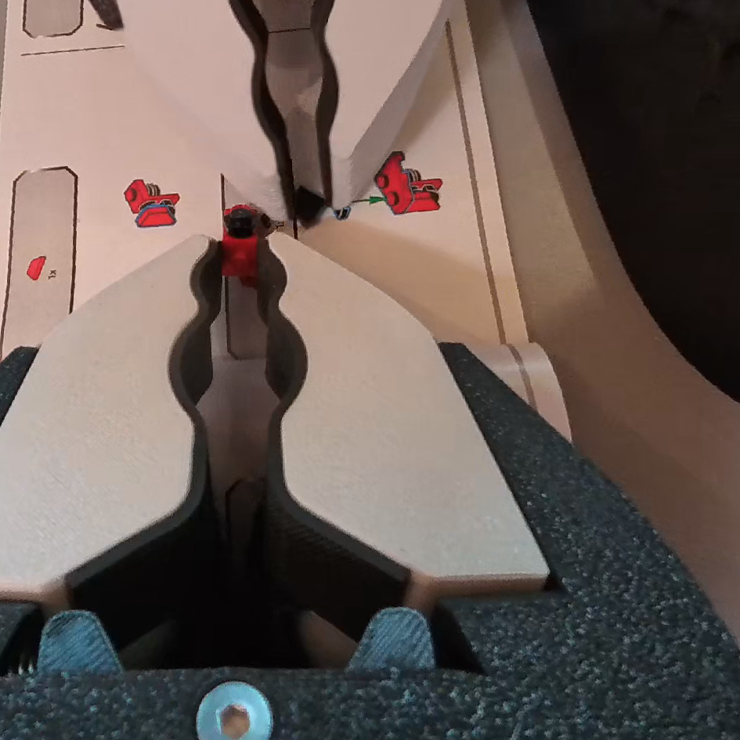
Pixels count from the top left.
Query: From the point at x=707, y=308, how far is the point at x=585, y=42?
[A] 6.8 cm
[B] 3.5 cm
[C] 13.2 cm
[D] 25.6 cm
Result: A
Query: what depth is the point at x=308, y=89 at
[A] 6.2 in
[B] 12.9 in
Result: A
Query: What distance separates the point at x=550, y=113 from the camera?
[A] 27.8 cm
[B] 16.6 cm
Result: B
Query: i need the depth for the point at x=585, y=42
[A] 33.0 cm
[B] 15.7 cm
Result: B
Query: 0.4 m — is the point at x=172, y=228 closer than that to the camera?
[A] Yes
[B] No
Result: A
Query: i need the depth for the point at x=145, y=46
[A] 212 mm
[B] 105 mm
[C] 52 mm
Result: B
